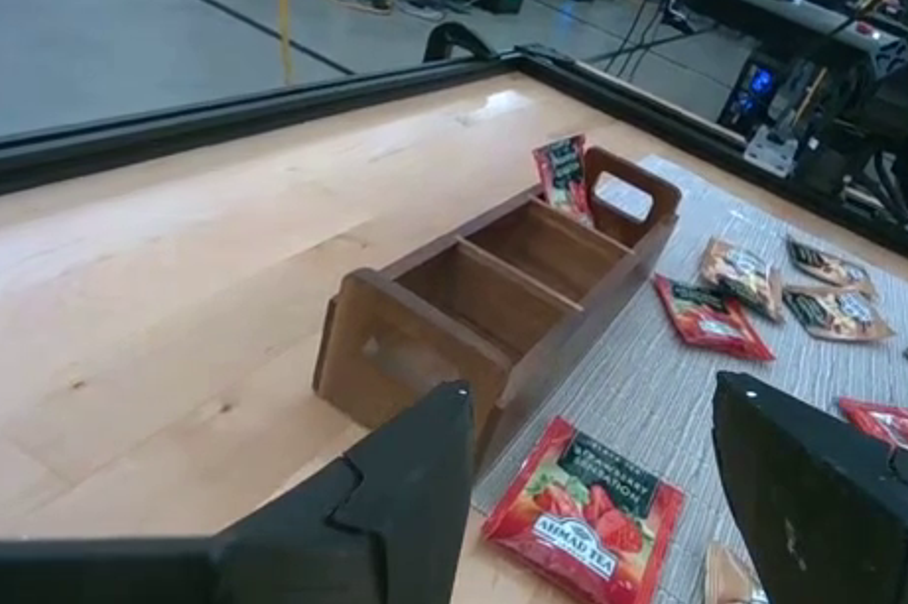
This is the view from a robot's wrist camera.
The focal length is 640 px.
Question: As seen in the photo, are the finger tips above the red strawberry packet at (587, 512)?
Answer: yes

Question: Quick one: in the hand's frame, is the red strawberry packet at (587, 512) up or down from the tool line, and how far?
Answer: down by 0.114 meters

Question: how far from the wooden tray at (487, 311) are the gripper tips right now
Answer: 0.196 meters

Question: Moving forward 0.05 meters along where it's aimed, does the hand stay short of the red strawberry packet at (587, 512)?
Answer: yes

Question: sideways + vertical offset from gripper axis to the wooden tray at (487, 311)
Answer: left by 0.031 meters, then down by 0.062 meters

